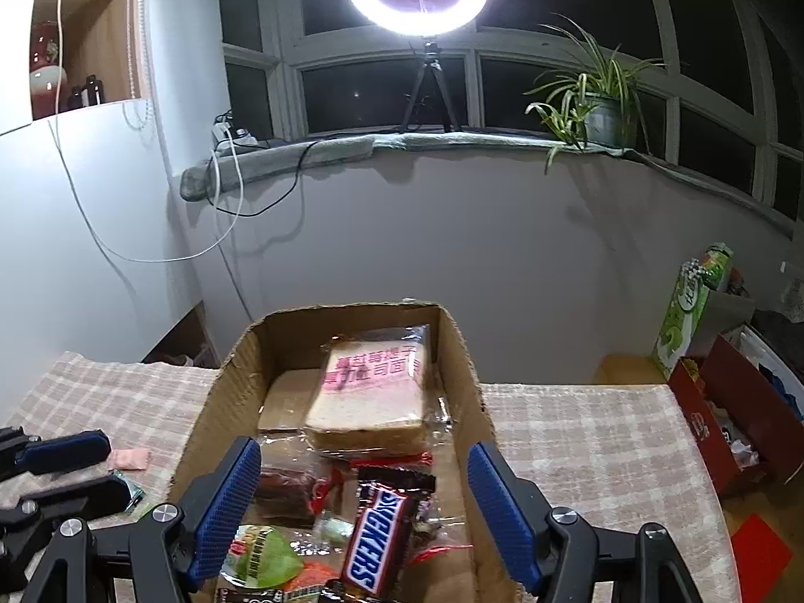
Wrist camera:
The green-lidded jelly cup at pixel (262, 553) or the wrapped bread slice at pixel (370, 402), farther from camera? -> the wrapped bread slice
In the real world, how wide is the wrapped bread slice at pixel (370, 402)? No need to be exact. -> around 3 inches
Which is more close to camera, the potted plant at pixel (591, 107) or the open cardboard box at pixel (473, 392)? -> the open cardboard box
